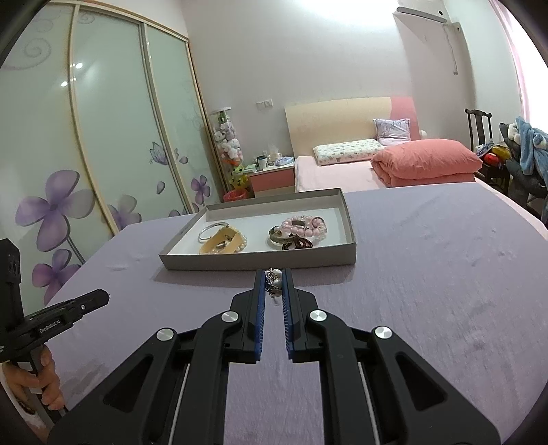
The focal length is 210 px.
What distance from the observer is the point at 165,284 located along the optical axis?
0.309 m

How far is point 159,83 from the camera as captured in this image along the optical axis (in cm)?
127.8

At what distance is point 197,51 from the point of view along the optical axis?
1714mm

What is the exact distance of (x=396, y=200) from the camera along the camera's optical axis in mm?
389

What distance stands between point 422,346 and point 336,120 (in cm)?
217.9

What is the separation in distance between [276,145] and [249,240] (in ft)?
6.551

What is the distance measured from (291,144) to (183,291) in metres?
2.111

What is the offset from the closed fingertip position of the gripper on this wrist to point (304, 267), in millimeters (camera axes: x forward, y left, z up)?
(153, -41, -25)

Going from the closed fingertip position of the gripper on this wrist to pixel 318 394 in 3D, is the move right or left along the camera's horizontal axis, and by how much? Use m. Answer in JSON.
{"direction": "right", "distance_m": 0.036}

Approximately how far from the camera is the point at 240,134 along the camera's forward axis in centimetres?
216.1

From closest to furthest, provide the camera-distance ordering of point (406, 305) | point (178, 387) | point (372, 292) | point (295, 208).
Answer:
1. point (178, 387)
2. point (406, 305)
3. point (372, 292)
4. point (295, 208)

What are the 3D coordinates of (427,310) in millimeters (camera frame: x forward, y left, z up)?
(167, -164, -94)

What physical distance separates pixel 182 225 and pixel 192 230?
0.101 meters

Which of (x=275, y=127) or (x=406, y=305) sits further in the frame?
(x=275, y=127)

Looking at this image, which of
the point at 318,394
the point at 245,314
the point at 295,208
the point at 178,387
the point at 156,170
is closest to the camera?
the point at 178,387

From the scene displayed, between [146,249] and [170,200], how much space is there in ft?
3.819

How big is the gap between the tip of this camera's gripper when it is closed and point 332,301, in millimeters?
126

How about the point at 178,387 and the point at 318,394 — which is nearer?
the point at 178,387

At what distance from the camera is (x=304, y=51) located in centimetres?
164.6

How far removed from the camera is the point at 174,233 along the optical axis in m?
0.485

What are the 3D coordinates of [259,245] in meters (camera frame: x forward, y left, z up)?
(0.360, 0.025, -0.039)

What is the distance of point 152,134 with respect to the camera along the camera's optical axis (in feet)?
4.246

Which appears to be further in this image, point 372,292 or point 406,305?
point 372,292

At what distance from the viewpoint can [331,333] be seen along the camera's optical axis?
0.206 ft

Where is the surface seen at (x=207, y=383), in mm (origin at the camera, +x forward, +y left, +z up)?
(42, 18, -43)

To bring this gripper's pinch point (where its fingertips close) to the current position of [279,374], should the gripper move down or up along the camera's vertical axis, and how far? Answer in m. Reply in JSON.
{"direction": "down", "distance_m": 0.103}

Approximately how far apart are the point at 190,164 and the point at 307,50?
1.672m
